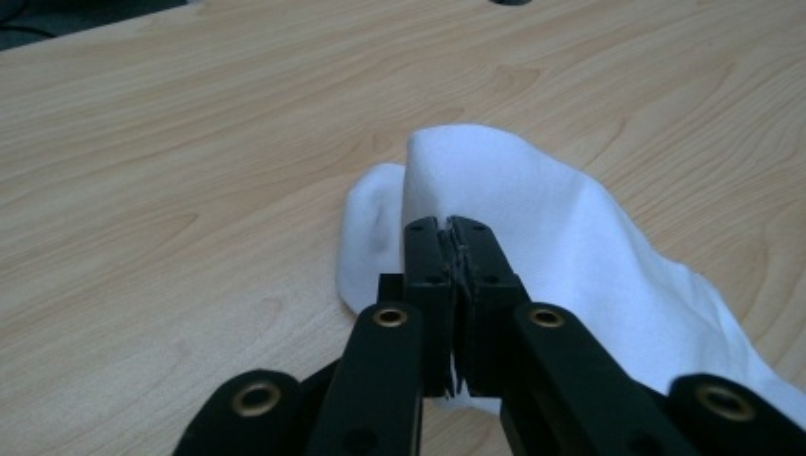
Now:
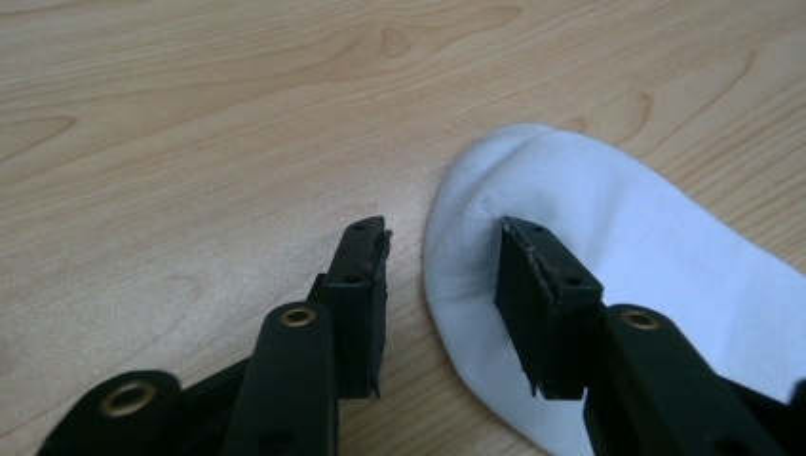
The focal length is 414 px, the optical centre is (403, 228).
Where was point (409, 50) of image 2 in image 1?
[391, 147]
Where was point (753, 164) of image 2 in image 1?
[621, 196]
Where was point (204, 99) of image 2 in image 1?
[269, 194]
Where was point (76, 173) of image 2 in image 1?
[203, 246]
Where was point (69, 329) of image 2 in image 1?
[214, 332]
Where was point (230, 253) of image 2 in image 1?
[296, 284]
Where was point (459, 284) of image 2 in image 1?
hidden
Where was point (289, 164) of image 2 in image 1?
[324, 228]
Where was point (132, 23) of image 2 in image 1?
[220, 151]
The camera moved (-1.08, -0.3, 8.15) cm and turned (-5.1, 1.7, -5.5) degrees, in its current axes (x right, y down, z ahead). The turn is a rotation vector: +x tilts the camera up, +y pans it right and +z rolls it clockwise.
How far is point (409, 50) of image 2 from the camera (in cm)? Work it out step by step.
Same point in image 1: (391, 147)
Lens distortion: small
Corrected for the turn = (391, 147) rotated by (5.1, -1.7, 5.5) degrees = (388, 107)
Parallax in y = 107 − 50 = 57 px
Pixels from centre = 107 − 228 = -121 px
Depth = (focal length × move down − pixels from centre × move ahead) ÷ parallax = (414 × (-0.3) − (-121) × 8.15) ÷ 57 = (-124.2 − (-986.15)) ÷ 57 = 861.95 ÷ 57 = 15.1 cm
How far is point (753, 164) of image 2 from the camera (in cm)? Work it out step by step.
Same point in image 1: (621, 196)
Lens distortion: small
Corrected for the turn = (621, 196) rotated by (5.1, -1.7, 5.5) degrees = (611, 180)
Parallax in x = 611 − 753 = -142 px
Pixels from centre = 611 − 403 = 208 px
Depth = (focal length × move right − pixels from centre × move ahead) ÷ parallax = (414 × (-1.08) − 208 × 8.15) ÷ (-142) = (-447.12 − 1695.2) ÷ (-142) = -2142.32 ÷ (-142) = 15.1 cm
